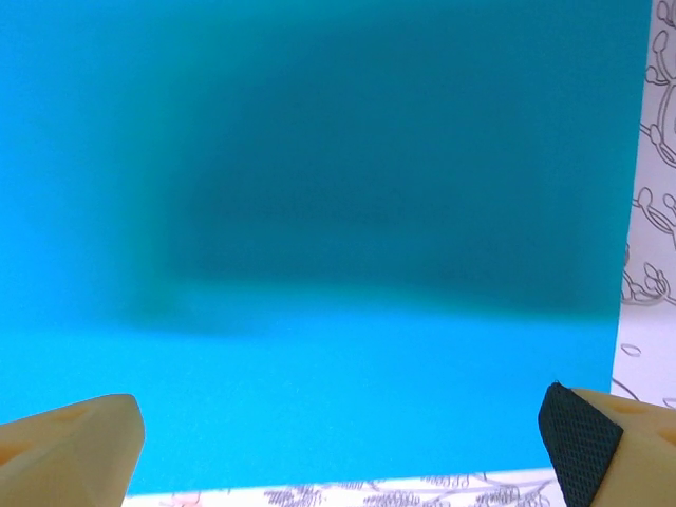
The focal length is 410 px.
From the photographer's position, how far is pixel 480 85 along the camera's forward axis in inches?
4.39

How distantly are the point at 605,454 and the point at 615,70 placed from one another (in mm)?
98

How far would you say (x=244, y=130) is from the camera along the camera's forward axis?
112mm

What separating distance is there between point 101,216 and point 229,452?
0.083 meters

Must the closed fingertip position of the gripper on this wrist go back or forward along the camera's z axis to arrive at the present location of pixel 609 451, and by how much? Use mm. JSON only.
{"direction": "back", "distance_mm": 20}

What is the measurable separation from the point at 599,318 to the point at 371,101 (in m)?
0.096

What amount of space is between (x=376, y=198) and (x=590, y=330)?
80 millimetres

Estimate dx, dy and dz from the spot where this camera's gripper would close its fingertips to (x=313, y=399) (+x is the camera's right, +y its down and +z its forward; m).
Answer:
(-0.010, 0.011, 0.037)

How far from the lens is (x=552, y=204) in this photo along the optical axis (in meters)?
0.119

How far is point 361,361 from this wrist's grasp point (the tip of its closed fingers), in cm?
3.5

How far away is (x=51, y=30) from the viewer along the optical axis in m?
0.105

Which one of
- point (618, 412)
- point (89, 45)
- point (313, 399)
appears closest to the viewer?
point (618, 412)

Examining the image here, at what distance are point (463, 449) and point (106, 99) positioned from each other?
0.493ft

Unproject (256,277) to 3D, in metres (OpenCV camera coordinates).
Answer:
(-0.025, 0.007, 0.121)

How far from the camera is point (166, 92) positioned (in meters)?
0.109

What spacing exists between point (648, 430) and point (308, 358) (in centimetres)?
8.5

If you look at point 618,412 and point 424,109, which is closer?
point 618,412

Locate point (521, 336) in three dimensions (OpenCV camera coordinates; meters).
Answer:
(0.056, 0.026, 0.128)

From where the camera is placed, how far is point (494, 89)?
0.112m

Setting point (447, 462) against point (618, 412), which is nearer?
point (618, 412)

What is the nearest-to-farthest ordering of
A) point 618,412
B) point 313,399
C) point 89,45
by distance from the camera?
point 618,412 → point 89,45 → point 313,399

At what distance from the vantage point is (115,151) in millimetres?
112

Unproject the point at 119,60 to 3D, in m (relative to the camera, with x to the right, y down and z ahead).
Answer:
(-0.058, -0.050, 0.107)

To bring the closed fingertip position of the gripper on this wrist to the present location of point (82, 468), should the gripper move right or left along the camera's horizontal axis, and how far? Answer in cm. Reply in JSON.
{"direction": "left", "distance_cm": 4.7}

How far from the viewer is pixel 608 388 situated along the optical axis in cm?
13.2

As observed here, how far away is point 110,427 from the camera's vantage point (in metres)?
0.081

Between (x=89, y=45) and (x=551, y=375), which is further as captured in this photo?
(x=551, y=375)
